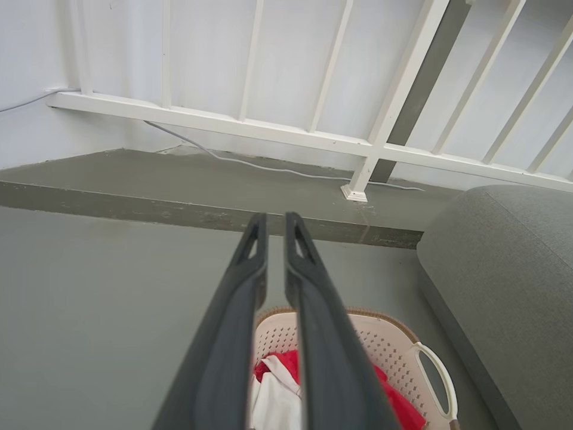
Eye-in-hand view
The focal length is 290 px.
Question: Between the surface at [197, 270] and the surface at [543, 413], which is further from where the shot was taken? Reply in plain English.
Answer: The surface at [197, 270], by depth.

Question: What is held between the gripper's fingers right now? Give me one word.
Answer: Nothing

Question: Checking: how far is the surface at [354, 77] from my camera right now, in cm? Reply in plain English.
Answer: I'd say 94.2 centimetres.

Question: From where the camera stands, is the laundry basket at pixel [391, 353] or the surface at [358, 73] closer? Reply in plain English.
Answer: The laundry basket at pixel [391, 353] sits closer.

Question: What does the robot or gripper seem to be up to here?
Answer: It seems to be handling laundry at a basket of fabric.

Question: Depth of the surface at [316, 86] from the viewer, in cm? Reply in plain English.
Answer: Somewhere near 93.7 centimetres.

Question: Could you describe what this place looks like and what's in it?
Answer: A grey floor meets a raised grey ledge with a white metal railing in front of a white wall. A pale perforated basket holding red and white fabric sits on the floor, next to a rounded grey upholstered piece. Two dark gripper fingers reach in from the bottom of the view, and a thin cable runs along the ledge.

